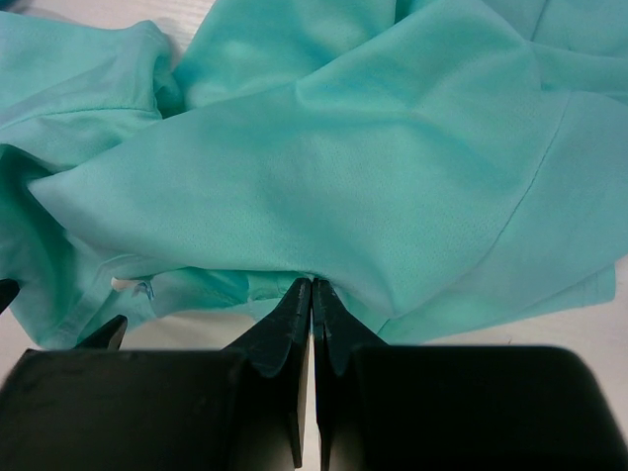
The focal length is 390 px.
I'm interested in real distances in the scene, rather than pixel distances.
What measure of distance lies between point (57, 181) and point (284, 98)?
126mm

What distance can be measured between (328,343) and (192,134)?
0.154m

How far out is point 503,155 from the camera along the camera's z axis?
0.647 feet

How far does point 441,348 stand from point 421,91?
195 mm

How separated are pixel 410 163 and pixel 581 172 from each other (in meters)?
0.085

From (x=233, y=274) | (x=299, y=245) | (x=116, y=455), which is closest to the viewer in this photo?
(x=116, y=455)

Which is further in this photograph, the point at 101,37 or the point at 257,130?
the point at 101,37

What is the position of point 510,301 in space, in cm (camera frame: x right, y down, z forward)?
(10.4, 3.5, 20.6)

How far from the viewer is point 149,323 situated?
26.5 cm

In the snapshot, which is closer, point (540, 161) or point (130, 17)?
point (540, 161)

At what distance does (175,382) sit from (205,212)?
162mm

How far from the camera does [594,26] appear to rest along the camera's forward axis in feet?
0.638

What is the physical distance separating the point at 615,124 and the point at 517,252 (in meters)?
0.081

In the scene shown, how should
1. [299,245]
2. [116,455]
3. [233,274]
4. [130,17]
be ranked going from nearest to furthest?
[116,455] → [299,245] → [233,274] → [130,17]

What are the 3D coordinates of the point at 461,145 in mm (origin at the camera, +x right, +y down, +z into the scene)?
(75, -46, 199)

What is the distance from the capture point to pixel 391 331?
8.71 inches

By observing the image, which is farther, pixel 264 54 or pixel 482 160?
pixel 264 54

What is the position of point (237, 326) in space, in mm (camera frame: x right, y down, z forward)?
(-49, 58, 251)

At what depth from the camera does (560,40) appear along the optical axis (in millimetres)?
199

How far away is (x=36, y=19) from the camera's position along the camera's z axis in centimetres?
24.1

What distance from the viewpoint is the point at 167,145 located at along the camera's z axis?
7.67 inches

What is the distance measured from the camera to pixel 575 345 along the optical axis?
0.210m

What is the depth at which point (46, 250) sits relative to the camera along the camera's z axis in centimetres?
24.2
